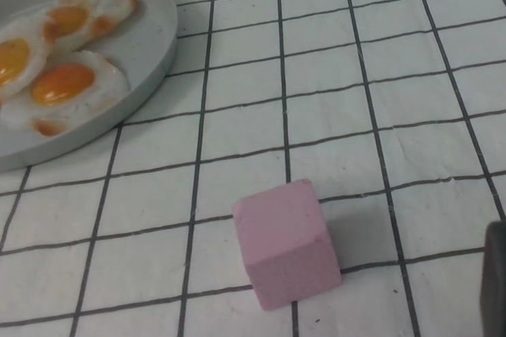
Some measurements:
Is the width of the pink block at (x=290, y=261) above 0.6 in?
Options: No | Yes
Yes
